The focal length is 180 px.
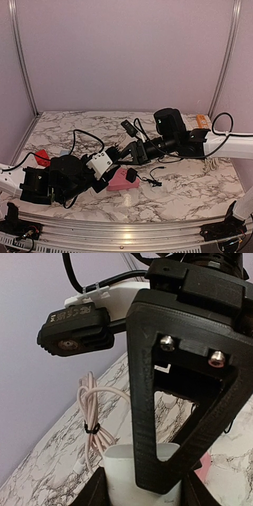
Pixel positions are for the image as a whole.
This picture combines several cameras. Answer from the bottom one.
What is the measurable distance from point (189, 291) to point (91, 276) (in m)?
0.717

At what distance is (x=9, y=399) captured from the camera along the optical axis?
0.542 metres

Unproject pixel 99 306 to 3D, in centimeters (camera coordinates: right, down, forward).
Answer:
(-1.9, -4.9, 11.4)

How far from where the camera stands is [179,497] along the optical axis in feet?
0.255

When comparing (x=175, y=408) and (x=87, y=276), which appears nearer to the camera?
(x=175, y=408)

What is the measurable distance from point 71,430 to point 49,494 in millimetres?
221

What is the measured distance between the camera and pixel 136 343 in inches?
2.70

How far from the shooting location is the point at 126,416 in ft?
1.552

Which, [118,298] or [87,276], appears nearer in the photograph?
[118,298]

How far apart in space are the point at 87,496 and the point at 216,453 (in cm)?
28.7

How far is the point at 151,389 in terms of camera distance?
7.0 centimetres

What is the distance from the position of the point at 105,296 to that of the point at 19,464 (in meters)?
0.736

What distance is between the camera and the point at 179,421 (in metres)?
0.372

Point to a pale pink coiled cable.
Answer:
(93, 416)

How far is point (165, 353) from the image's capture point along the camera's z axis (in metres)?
0.070

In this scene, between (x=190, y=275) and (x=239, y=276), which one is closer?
(x=190, y=275)

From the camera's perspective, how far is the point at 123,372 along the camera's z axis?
0.657 m

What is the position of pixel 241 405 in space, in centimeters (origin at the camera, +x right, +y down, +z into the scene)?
(4.6, 1.1, 6.1)

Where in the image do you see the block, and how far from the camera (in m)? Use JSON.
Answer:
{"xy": [121, 472], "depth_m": 0.079}
